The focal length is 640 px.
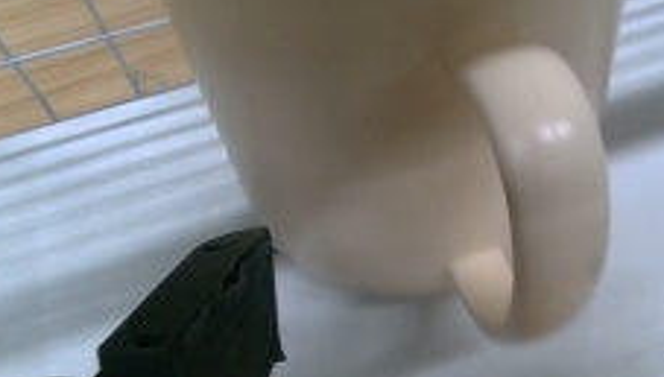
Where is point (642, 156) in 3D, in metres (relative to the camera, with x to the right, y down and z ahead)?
(0.080, -0.009, 0.155)

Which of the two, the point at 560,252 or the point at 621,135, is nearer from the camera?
the point at 560,252

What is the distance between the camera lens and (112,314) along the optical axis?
156 mm

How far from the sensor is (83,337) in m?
0.153

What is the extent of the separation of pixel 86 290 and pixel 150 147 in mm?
45

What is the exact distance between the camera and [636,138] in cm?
15.9

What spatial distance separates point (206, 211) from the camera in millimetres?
169

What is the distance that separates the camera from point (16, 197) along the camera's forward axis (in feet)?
0.598

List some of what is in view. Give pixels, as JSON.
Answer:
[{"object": "cream mug", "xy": [384, 59]}]

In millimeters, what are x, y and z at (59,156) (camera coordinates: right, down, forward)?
(-74, -8, 189)

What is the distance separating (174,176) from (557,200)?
12.4 centimetres

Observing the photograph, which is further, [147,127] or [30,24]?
[30,24]

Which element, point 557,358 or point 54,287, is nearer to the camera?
point 557,358

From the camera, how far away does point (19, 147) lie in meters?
0.193

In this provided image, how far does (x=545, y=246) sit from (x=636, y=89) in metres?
0.112

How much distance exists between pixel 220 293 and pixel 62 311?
94 millimetres

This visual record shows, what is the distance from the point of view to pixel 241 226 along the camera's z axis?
0.538ft

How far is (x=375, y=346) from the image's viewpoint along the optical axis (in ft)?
0.455
